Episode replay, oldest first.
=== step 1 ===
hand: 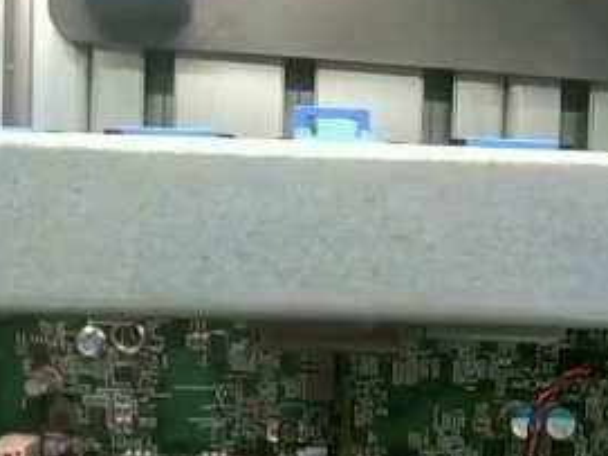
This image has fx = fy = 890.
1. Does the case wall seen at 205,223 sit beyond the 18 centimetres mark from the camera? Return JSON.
{"value": false}
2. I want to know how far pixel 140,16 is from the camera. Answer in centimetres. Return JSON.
{"value_cm": 24.9}
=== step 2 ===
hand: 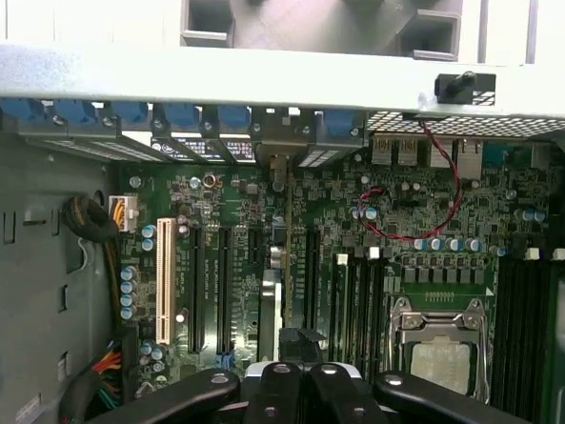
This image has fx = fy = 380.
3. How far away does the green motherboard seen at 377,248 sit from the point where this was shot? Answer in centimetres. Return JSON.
{"value_cm": 25.3}
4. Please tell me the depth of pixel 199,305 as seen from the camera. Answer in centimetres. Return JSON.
{"value_cm": 26.3}
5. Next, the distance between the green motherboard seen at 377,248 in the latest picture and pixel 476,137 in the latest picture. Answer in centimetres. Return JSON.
{"value_cm": 9.4}
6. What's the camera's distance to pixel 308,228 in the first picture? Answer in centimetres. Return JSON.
{"value_cm": 8.3}
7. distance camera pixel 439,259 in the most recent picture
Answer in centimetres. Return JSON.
{"value_cm": 27.3}
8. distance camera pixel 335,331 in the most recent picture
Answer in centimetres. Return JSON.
{"value_cm": 26.9}
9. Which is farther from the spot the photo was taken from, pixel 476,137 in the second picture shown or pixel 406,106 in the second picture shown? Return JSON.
{"value": "pixel 476,137 in the second picture shown"}
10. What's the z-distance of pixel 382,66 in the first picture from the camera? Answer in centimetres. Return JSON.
{"value_cm": 25.9}
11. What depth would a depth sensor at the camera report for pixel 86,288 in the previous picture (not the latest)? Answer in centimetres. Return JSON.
{"value_cm": 8.3}
